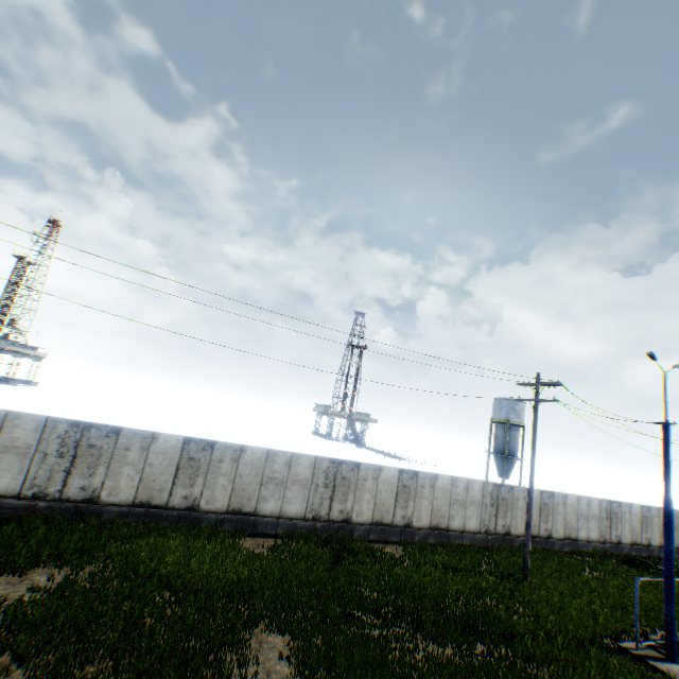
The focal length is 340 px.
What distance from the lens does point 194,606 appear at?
9.03m

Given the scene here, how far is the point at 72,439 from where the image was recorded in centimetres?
1313

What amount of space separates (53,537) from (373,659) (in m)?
10.5

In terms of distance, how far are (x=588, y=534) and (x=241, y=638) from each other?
84.0 ft

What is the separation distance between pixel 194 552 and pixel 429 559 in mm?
10364

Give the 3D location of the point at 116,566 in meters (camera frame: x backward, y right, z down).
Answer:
(-10.44, -6.87, 6.96)

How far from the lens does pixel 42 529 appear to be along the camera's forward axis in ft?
36.8

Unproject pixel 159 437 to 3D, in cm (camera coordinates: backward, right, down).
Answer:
(-1428, -756, 413)

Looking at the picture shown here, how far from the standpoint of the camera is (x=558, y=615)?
12688 millimetres

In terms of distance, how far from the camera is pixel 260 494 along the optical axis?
51.0 ft

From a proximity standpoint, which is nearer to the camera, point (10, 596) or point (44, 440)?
point (10, 596)

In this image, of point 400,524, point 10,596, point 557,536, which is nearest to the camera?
point 10,596

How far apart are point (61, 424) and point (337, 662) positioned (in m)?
12.6

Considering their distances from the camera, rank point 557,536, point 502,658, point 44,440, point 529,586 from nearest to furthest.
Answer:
point 502,658, point 44,440, point 529,586, point 557,536

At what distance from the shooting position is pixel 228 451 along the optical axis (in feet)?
50.0

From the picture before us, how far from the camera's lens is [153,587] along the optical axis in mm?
10031

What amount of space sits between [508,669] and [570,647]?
2849 millimetres

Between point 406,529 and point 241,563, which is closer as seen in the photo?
point 241,563

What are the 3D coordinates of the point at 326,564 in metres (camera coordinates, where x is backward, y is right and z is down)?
(-13.23, -0.52, 8.79)

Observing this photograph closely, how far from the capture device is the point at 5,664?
6.27 m

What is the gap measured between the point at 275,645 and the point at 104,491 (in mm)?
9105

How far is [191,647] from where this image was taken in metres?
7.54

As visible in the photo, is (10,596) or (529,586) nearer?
(10,596)
